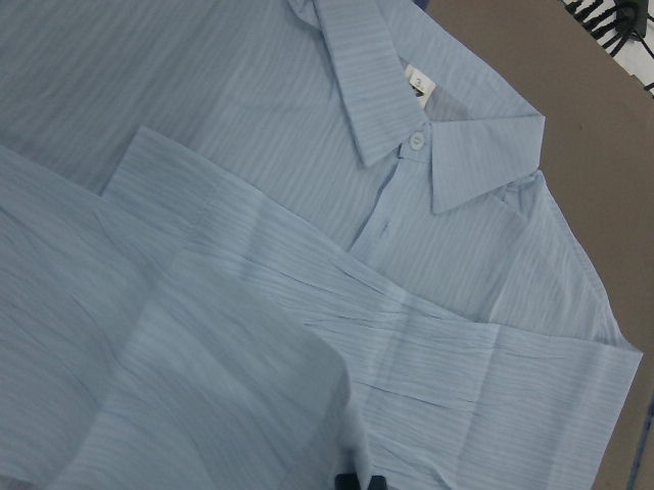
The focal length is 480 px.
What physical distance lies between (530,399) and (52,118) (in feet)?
1.250

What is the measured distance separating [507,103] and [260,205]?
219mm

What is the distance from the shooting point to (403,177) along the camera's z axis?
32.4 cm

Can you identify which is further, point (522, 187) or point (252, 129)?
point (522, 187)

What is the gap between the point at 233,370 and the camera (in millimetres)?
240

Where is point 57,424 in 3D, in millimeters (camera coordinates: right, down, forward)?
(-127, 83, 223)

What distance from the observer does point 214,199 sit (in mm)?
266

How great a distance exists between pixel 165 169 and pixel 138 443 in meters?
0.140

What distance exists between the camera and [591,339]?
41.4 cm

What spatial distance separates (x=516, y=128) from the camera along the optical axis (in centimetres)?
36.6

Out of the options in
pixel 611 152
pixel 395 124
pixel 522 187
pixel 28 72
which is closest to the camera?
pixel 28 72

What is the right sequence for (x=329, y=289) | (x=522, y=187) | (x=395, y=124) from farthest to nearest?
(x=522, y=187) → (x=395, y=124) → (x=329, y=289)

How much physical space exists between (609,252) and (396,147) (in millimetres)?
243

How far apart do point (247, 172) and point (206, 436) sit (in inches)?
5.67

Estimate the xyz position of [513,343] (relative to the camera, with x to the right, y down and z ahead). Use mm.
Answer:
(146, 75, 373)

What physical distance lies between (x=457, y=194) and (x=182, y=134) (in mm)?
194

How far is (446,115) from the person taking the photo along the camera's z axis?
34.3 cm

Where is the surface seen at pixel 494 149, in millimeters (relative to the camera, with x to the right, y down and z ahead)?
(125, -74, 358)

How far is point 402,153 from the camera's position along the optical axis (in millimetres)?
324

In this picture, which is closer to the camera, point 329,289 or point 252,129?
point 252,129

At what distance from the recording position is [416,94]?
0.330m

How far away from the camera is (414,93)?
0.329 metres

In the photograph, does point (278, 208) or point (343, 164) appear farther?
point (343, 164)
